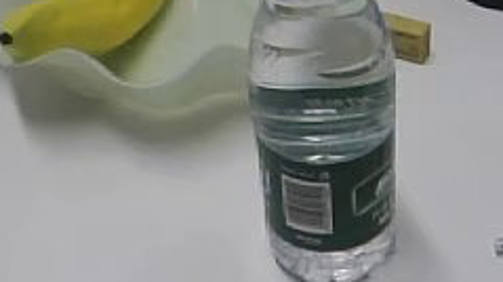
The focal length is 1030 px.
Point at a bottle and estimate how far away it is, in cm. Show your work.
Pixel: (320, 83)
Edges: (251, 86), (394, 86)
Apparent size = 394 − 251 = 143 px
Actual size ≈ 5.6 cm
Depth = focal length × actual size / apparent size = 1030 × 5.6 / 143 = 40.3 cm
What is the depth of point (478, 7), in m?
0.614
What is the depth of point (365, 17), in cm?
38.3
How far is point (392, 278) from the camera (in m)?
0.466
